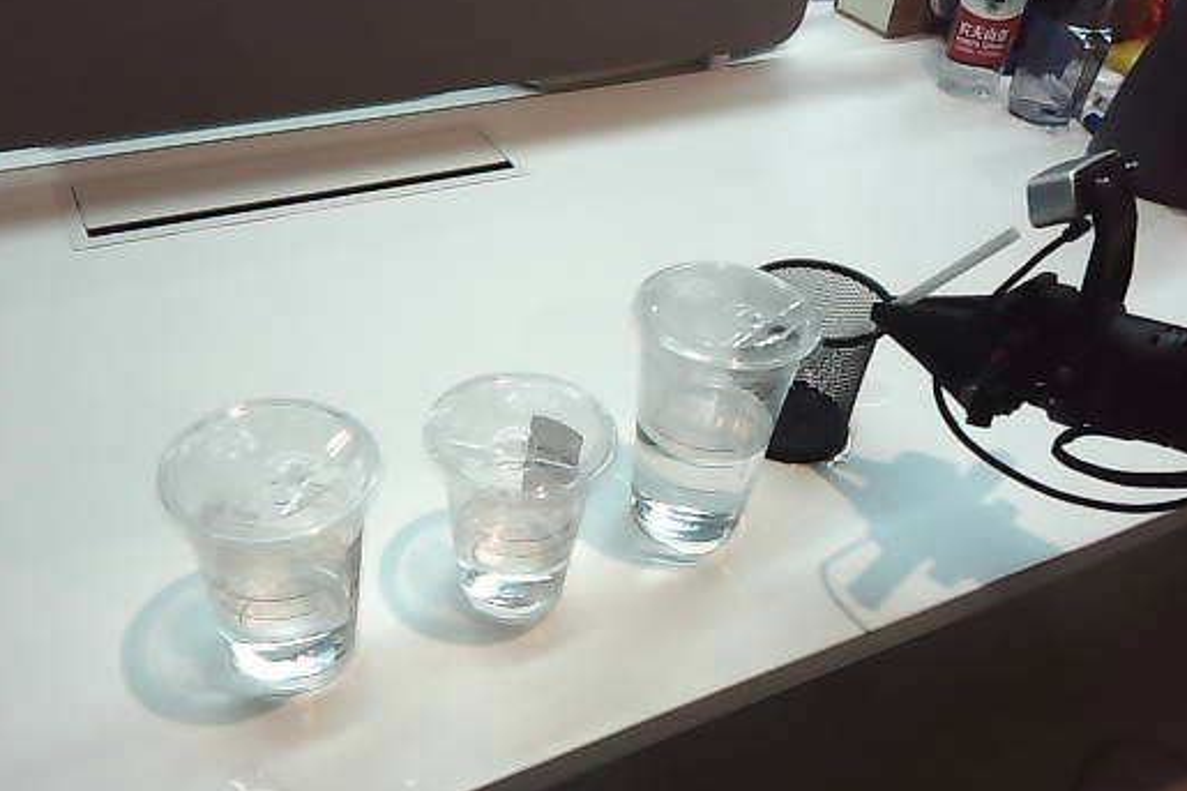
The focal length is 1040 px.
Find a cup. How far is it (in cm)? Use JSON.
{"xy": [270, 483], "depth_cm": 45.7}
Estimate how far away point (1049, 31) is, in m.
1.072
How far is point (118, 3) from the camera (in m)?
0.860
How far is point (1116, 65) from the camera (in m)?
1.178
